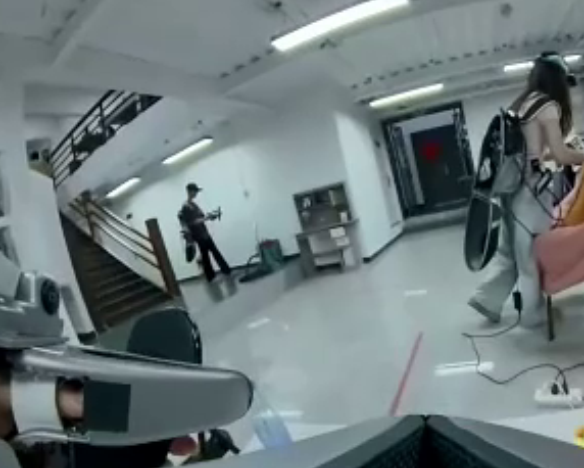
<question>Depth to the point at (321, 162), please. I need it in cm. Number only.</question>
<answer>473.2</answer>
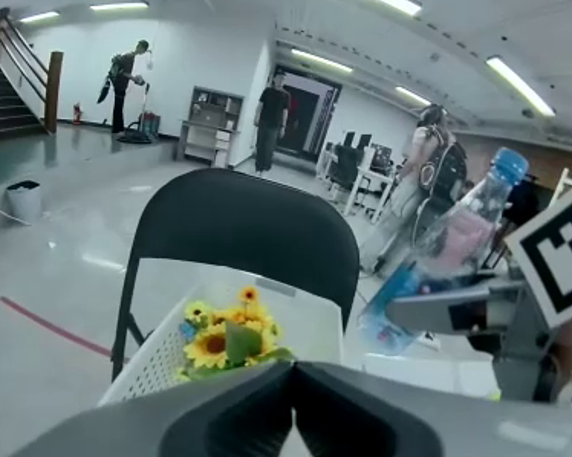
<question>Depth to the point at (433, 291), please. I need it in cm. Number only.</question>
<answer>18.2</answer>
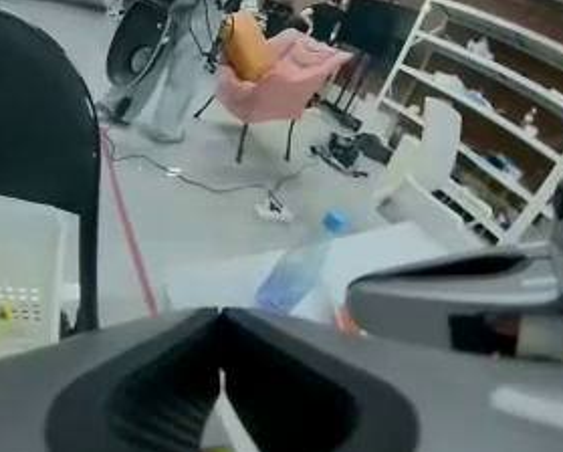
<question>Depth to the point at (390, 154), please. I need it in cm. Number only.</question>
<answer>321.1</answer>
